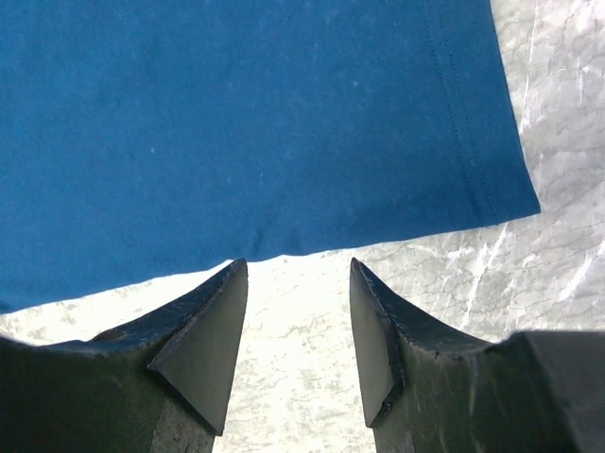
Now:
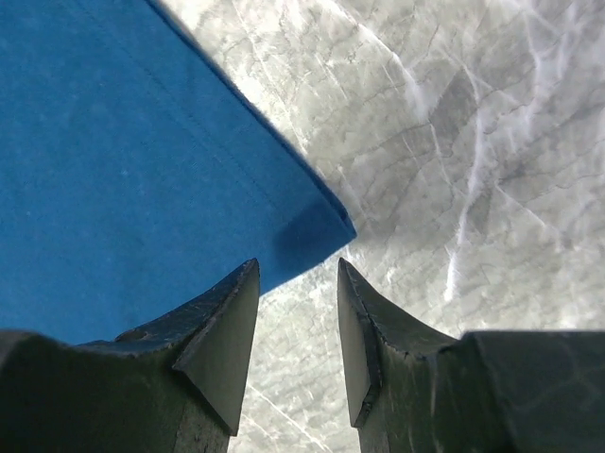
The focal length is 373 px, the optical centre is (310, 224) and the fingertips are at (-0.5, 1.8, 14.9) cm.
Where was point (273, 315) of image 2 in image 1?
[403, 262]
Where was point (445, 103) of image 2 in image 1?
out of view
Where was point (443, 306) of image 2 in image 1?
[555, 302]
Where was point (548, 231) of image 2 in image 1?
out of view
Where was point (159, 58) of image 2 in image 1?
out of view
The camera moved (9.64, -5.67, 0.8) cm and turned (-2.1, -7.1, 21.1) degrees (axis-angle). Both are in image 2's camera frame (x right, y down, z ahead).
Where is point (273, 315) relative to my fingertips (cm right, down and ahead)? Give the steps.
In image 1: (403, 262)
Lens distortion: small
Corrected for the turn = (403, 262) rotated by (2.1, 7.1, -21.1) degrees = (458, 204)
Disparity in x = 458 − 273 = 185 px
Pixels from centre = 458 − 310 = 148 px
Depth = (focal length × move right − pixels from centre × move ahead) / disparity = (373 × 9.64 − 148 × 0.8) / 185 = (3595.72 − 118.4) / 185 = 3477.32 / 185 = 18.8 cm
Right of the camera = (x − centre x) × depth / focal length = (273 − 310) × 18.8 / 373 = -1.9 cm
Down from the camera = (y − centre y) × depth / focal length = (315 − 224) × 18.8 / 373 = 4.6 cm
From the fingertips = (right, down, depth) − fingertips = (-1.9, 4.6, 18.8) − (-0.5, 1.8, 14.9) = (-1.4, 2.8, 3.9) cm
If I closed now, would that point be between the fingertips? no
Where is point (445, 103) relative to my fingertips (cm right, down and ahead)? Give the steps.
In image 1: out of view, so can't triangulate
Depth by eye ≈ 13.3 cm
Right of the camera = (x − centre x) × depth / focal length = (445 − 310) × 13.3 / 373 = 4.8 cm
Down from the camera = (y − centre y) × depth / focal length = (103 − 224) × 13.3 / 373 = -4.3 cm
From the fingertips = (right, down, depth) − fingertips = (4.8, -4.3, 13.3) − (-0.5, 1.8, 14.9) = (5.3, -6.1, -1.6) cm
If I closed now, would that point be between the fingertips? no
